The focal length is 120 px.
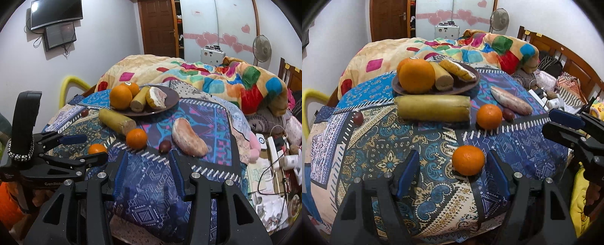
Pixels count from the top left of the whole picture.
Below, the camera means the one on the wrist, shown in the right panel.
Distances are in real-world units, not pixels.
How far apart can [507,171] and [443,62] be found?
22.9cm

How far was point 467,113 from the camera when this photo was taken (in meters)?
0.148

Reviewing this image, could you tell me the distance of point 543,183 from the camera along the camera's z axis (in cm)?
5.6

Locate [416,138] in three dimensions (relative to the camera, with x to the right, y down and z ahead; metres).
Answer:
(-0.049, 0.023, 0.146)

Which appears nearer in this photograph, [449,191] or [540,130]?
[449,191]

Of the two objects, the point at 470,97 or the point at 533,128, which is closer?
the point at 533,128

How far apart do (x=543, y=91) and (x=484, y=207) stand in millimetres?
759

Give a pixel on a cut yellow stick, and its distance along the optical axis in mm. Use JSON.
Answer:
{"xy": [442, 77], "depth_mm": 192}

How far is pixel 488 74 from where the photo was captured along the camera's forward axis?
11.64 inches

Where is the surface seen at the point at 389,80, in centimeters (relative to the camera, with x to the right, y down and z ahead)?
(-16.5, -10.6, 25.2)

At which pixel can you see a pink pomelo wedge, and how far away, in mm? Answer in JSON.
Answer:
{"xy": [510, 102], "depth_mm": 192}

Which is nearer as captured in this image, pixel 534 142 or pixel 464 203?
pixel 464 203

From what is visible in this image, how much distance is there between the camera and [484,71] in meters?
0.302

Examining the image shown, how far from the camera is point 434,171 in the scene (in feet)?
0.384

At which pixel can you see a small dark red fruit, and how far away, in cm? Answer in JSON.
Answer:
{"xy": [508, 114], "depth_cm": 17.6}

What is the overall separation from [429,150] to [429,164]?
19 mm

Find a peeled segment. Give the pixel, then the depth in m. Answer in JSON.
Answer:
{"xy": [457, 70], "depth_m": 0.202}

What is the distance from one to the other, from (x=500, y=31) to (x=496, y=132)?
2.060 meters

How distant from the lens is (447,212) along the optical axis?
8.6cm

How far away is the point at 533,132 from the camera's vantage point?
0.162 meters

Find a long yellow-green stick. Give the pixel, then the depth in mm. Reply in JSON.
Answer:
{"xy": [432, 108], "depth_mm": 147}

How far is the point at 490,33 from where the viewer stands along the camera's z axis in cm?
65.2
